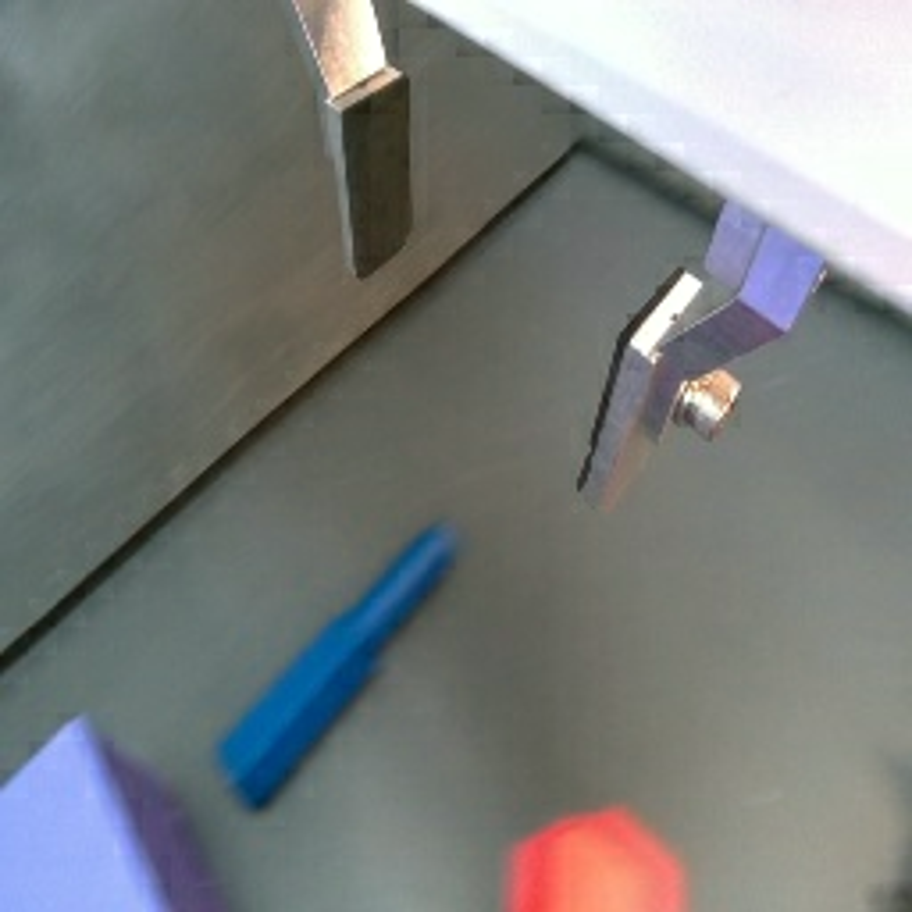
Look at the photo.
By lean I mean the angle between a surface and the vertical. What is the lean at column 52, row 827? 89°
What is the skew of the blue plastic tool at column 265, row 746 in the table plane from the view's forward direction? 47°
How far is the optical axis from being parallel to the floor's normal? 38°
